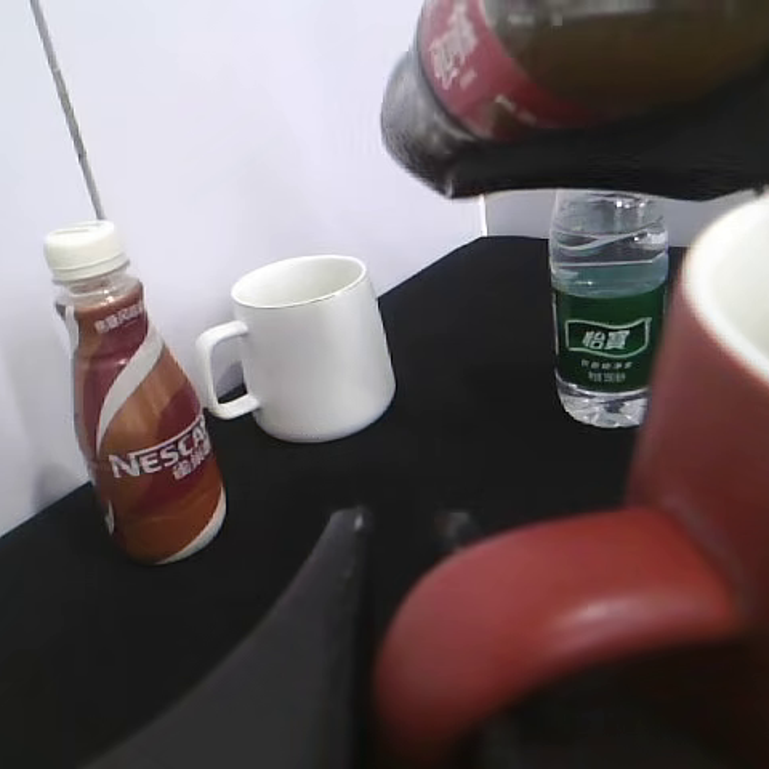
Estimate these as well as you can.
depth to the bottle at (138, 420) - 13.8 inches.
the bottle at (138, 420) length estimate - 6.3 inches.
